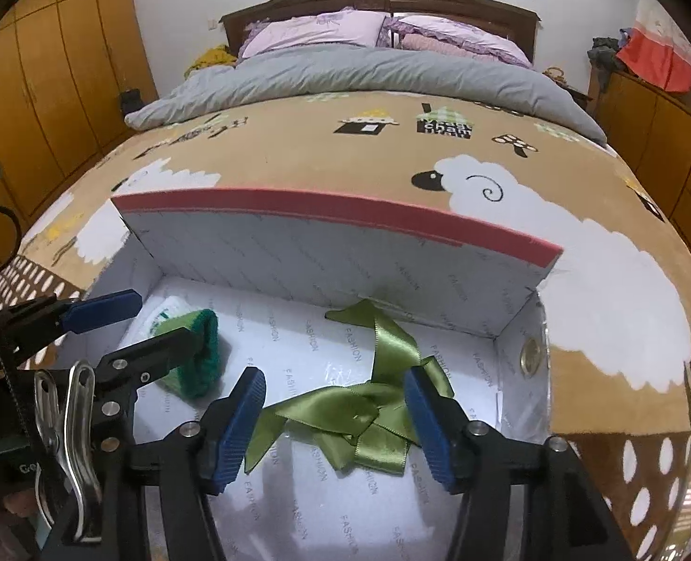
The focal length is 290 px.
### Distance of the point at x=282, y=191 relative to the point at x=268, y=325?
[A] 44 mm [B] 95 mm
B

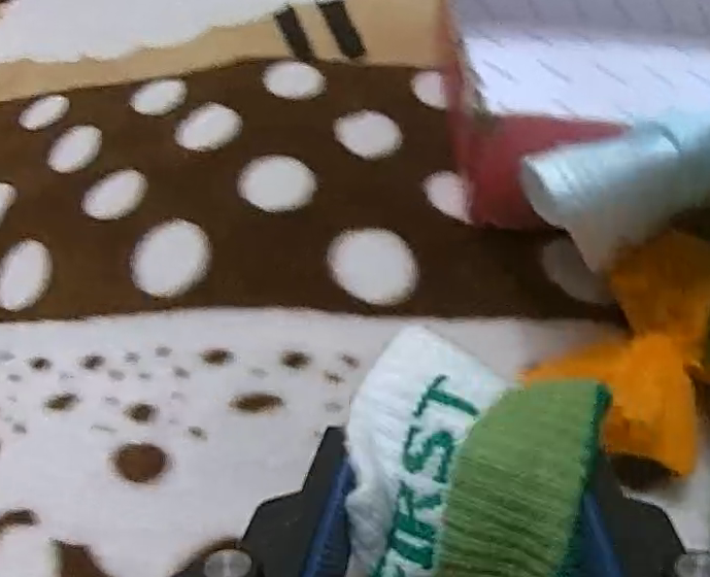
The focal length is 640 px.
### Distance of the point at x=349, y=470 relative to the point at x=402, y=66?
[A] 223 mm [B] 736 mm [C] 405 mm [D] 122 mm
A

